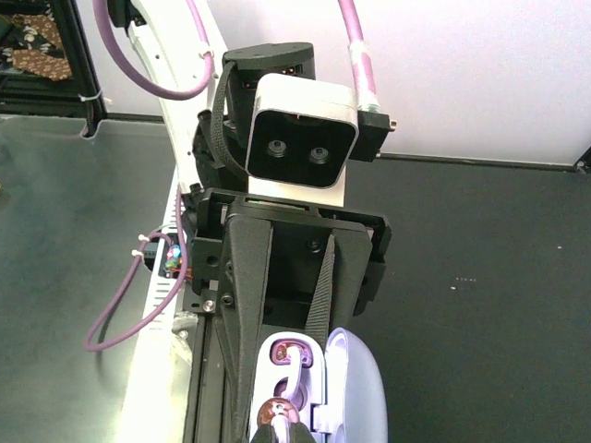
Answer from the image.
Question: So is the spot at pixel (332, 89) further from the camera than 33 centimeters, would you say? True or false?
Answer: False.

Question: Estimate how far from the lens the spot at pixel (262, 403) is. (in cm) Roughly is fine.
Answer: 15

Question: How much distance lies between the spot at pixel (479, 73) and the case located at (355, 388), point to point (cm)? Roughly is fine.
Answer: 72

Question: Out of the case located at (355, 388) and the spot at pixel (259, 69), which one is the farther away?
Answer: spot at pixel (259, 69)

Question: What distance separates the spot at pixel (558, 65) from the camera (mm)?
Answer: 712

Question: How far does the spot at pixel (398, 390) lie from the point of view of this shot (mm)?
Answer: 495

